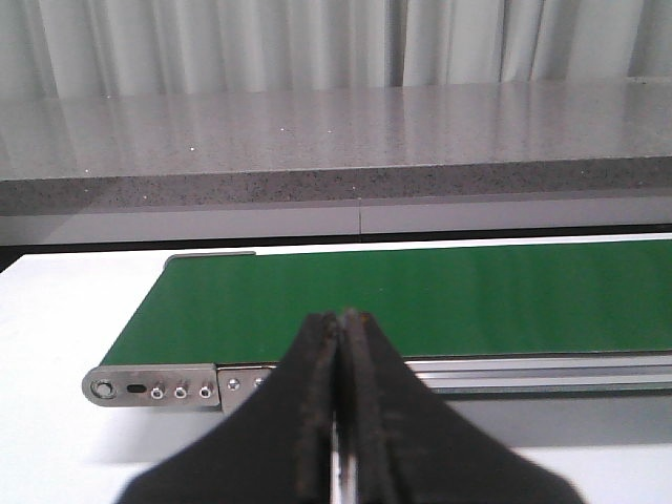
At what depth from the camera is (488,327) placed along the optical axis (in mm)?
335

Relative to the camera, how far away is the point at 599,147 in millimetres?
618

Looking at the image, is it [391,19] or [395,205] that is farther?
[391,19]

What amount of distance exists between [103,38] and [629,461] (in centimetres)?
118.4

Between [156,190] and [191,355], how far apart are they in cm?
32.8

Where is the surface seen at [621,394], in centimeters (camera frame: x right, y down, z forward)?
(19.9, 11.6, 36.4)

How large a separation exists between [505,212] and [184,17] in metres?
0.837

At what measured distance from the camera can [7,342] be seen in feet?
1.526

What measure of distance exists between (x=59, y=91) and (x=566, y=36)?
113.0 centimetres

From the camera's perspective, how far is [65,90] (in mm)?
1152

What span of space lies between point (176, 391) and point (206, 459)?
26.5cm

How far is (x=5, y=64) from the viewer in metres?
1.118

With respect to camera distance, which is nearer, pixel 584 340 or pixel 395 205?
pixel 584 340

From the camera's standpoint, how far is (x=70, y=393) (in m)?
0.398

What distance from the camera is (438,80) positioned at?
1.179 meters

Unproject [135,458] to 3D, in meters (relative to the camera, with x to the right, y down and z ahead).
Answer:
(-0.130, 0.148, 0.335)

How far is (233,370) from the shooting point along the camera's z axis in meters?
0.311

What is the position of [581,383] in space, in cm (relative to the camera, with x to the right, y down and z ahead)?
(14.7, 9.4, 31.3)

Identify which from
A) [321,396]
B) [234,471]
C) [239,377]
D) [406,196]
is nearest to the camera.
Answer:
[234,471]

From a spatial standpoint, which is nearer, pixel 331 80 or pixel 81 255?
pixel 81 255

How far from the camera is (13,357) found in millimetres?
443

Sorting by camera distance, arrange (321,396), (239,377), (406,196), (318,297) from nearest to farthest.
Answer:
(321,396)
(239,377)
(318,297)
(406,196)

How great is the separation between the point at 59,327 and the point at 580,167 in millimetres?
564
